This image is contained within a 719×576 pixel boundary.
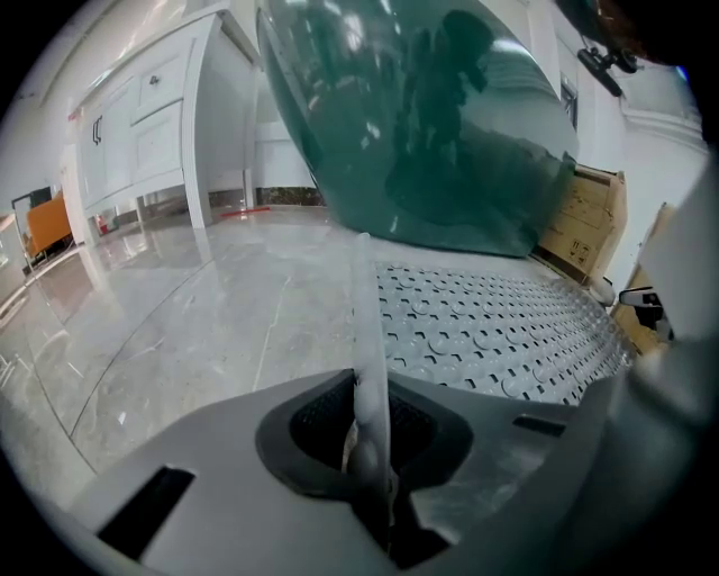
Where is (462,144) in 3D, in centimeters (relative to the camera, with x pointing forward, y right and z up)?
(22.3, 18.7, 25.9)

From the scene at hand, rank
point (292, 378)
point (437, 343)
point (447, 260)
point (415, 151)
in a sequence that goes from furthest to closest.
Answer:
point (447, 260) → point (415, 151) → point (437, 343) → point (292, 378)

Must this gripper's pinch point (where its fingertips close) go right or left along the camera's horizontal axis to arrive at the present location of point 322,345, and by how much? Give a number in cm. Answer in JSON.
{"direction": "left", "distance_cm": 3.8}

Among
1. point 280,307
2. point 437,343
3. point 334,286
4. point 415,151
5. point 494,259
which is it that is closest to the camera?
point 437,343

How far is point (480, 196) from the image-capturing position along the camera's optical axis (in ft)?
0.971

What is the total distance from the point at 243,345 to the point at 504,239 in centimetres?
62.8

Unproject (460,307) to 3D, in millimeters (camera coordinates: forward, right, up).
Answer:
(200, 131, -25)

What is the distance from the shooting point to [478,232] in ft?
1.209

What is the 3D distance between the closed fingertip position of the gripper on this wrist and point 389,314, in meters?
0.079

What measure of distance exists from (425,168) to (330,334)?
0.330 metres

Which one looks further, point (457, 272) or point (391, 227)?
point (391, 227)

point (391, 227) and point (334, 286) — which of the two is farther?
point (391, 227)

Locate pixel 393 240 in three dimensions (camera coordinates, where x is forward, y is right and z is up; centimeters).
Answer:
(40.2, 8.6, 11.7)

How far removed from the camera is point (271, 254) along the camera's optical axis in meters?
0.278

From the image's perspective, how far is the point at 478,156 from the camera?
9.28 inches

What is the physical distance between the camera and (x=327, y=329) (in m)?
0.156

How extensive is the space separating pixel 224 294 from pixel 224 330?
6.5 cm

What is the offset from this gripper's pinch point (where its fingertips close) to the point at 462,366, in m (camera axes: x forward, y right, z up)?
(0.021, 0.085, -0.017)

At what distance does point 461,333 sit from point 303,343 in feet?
0.524

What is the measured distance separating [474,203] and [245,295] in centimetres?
45.4

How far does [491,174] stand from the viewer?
26.1cm

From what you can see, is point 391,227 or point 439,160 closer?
point 439,160

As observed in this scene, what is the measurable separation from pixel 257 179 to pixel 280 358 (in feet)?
3.063

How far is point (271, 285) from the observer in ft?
0.670

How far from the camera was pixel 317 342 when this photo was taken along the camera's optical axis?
0.142 meters

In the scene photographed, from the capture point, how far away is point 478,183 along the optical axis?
0.905 feet

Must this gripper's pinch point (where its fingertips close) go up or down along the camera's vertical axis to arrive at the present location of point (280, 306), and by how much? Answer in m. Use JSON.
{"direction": "up", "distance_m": 0.034}
